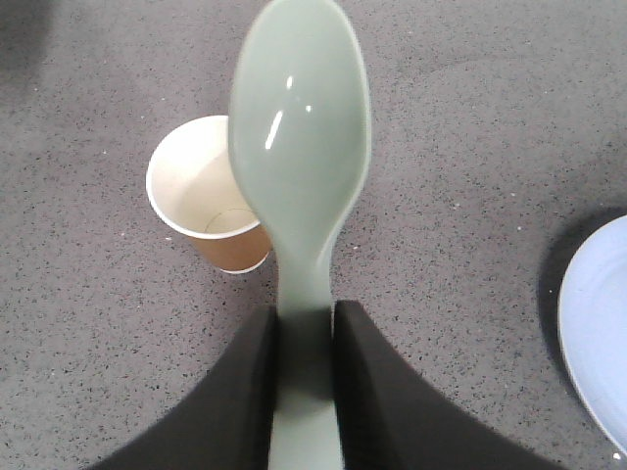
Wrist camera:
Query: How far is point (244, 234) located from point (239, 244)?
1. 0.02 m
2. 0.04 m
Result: 1
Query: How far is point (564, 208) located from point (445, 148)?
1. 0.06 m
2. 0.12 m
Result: 2
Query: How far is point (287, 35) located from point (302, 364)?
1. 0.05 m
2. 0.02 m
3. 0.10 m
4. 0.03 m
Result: 3
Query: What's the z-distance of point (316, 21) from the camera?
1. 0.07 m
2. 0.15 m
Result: 2
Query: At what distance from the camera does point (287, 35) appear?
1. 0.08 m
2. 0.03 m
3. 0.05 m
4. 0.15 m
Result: 4
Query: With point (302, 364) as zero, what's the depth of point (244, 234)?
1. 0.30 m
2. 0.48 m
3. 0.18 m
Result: 3
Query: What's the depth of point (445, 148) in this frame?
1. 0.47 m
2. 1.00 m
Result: 1
